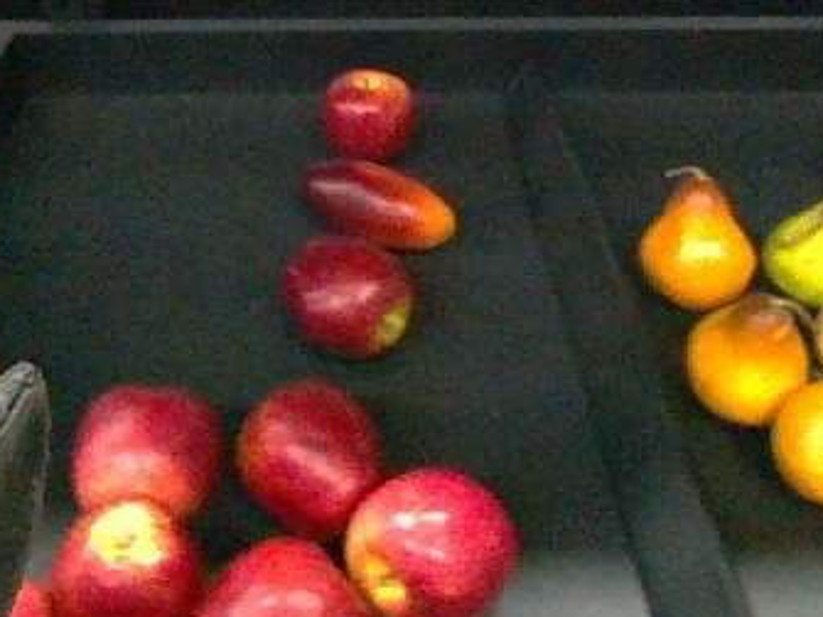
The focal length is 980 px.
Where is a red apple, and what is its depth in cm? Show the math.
Position in the image: (428, 551)
Opposite edges: (382, 484), (481, 616)
Apparent size = √((481 − 382)² + (616 − 484)²) = 165 px
Real size ≈ 8.1 cm
Depth = focal length × real size / apparent size = 980 × 8.1 / 165 = 48.1 cm
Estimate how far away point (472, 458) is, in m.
0.605
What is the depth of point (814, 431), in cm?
55.0
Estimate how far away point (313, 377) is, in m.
0.663
